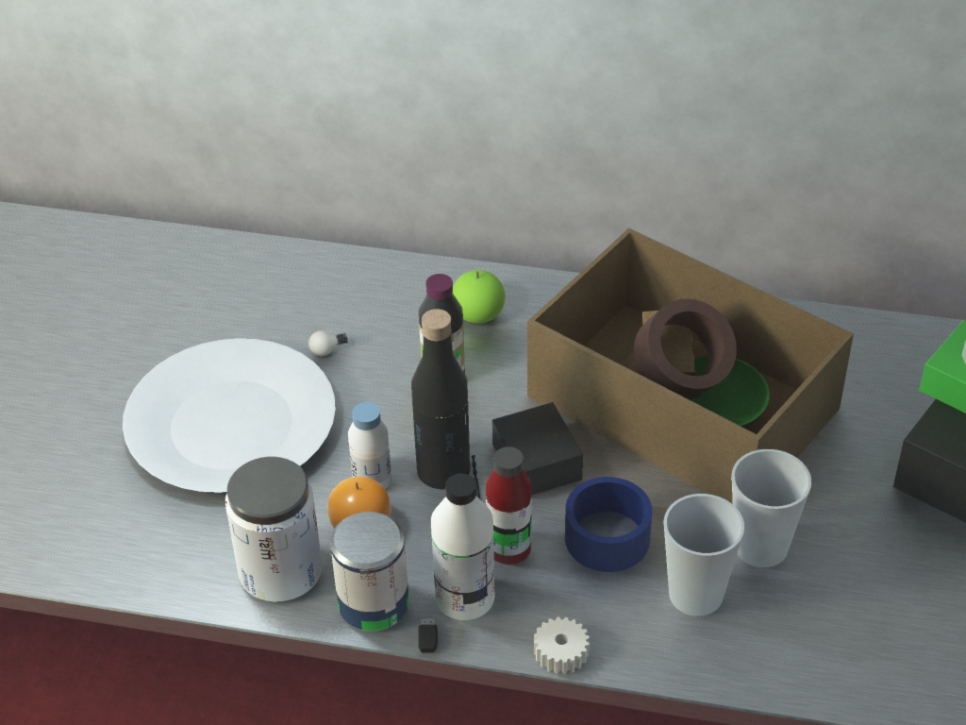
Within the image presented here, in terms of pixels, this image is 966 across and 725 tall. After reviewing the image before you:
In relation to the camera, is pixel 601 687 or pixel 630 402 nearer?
pixel 601 687

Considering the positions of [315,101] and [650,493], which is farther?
[315,101]

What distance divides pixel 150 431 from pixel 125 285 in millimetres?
271

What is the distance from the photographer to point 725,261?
237.8 cm

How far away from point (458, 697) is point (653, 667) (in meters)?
0.745

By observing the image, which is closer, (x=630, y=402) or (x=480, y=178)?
(x=630, y=402)

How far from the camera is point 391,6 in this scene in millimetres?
2195

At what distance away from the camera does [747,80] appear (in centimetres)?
216.5

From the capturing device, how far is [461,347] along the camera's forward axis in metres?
2.004

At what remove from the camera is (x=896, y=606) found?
1.799 meters

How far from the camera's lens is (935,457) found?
1846 millimetres

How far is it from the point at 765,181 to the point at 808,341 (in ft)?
1.230

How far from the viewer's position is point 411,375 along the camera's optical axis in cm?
205.1

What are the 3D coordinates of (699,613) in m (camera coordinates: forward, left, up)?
(1.790, -0.223, -0.258)

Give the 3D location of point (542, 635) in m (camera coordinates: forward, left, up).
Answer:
(1.756, -0.061, -0.276)

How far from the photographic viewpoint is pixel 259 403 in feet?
6.616

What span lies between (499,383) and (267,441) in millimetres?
280
